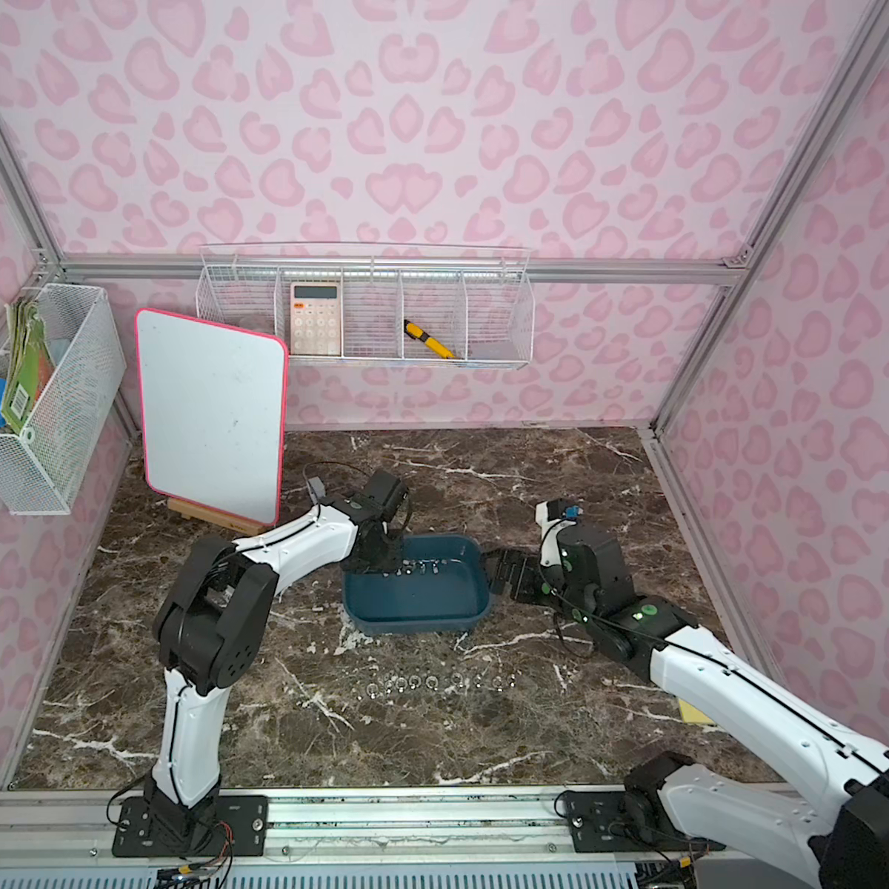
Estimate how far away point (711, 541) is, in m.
1.092
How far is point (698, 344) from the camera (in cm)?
108.6
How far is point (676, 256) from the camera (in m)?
0.976
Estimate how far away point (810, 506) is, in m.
0.874
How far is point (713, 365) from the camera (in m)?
1.104
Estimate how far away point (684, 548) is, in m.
1.032
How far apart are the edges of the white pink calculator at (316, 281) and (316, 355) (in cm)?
12.8
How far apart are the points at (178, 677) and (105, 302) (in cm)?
64.7
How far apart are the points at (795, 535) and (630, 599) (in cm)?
47.9
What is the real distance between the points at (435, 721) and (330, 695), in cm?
16.5
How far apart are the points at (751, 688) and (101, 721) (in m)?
0.847
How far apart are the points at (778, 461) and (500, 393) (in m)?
0.514
